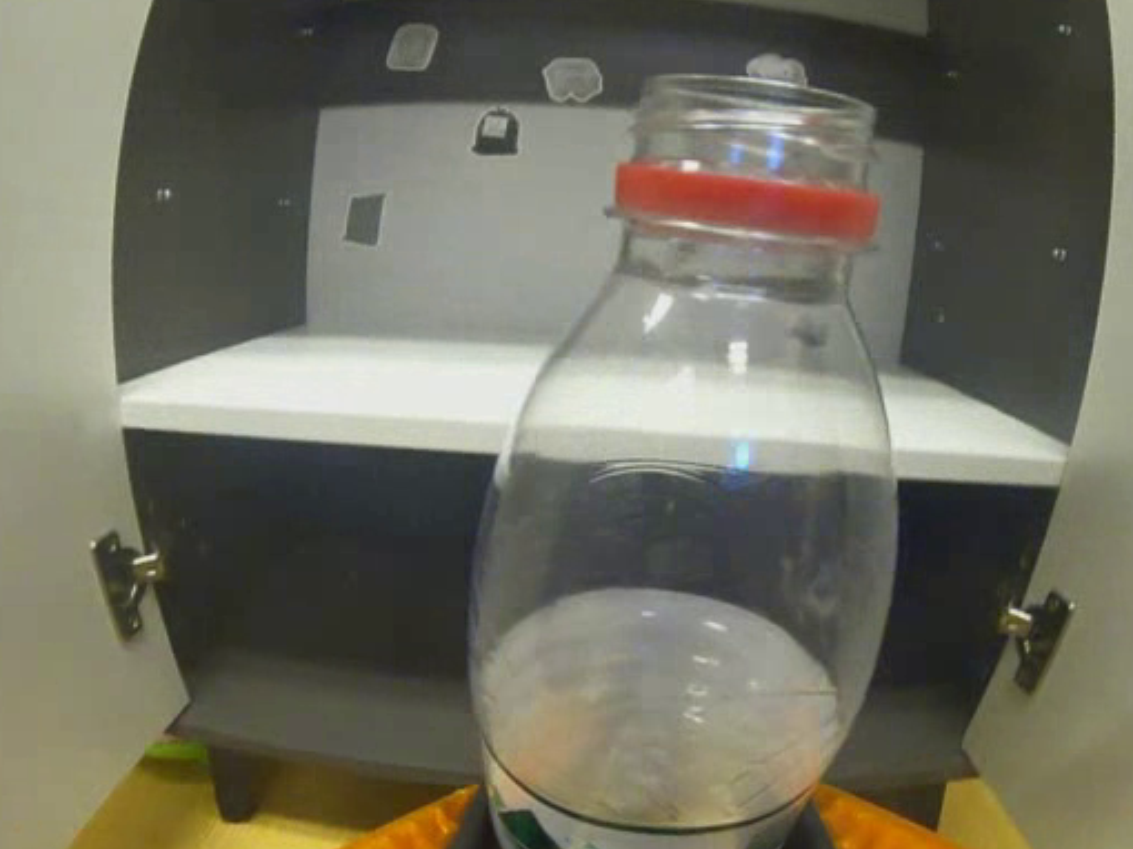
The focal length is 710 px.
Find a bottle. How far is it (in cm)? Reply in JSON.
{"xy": [687, 554], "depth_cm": 7.9}
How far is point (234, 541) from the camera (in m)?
0.392
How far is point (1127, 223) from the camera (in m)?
0.251
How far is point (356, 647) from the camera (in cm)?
38.8
